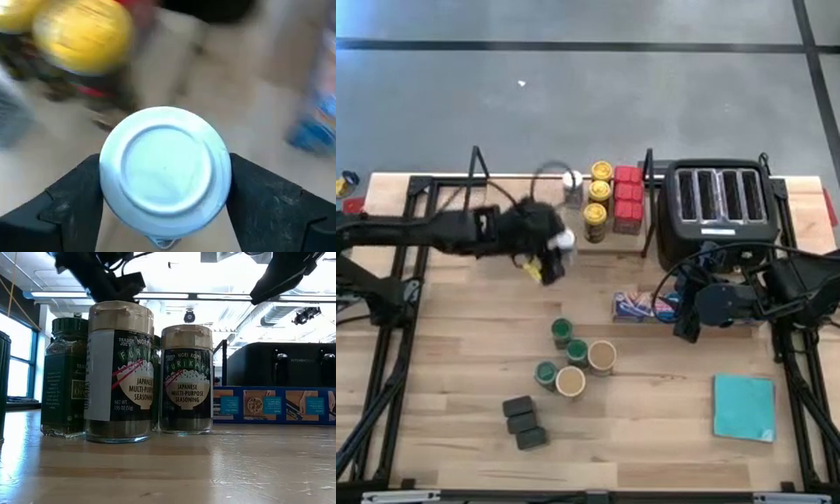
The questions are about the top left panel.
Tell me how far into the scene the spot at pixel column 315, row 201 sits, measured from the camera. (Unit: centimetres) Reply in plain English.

From the viewpoint of this photo, the spot at pixel column 315, row 201 is 7.2 centimetres away.

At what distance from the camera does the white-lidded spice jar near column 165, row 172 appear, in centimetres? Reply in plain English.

The depth of the white-lidded spice jar near column 165, row 172 is 9.7 centimetres.

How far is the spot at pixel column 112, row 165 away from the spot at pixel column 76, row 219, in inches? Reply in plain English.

The distance separating the spot at pixel column 112, row 165 and the spot at pixel column 76, row 219 is roughly 1.2 inches.

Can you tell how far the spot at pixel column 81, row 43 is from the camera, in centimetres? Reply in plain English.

The spot at pixel column 81, row 43 is at a depth of 14.9 centimetres.

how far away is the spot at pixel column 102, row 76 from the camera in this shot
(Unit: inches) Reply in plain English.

In camera coordinates, the spot at pixel column 102, row 76 has a depth of 6.4 inches.

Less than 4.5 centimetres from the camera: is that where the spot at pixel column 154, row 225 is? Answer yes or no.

no

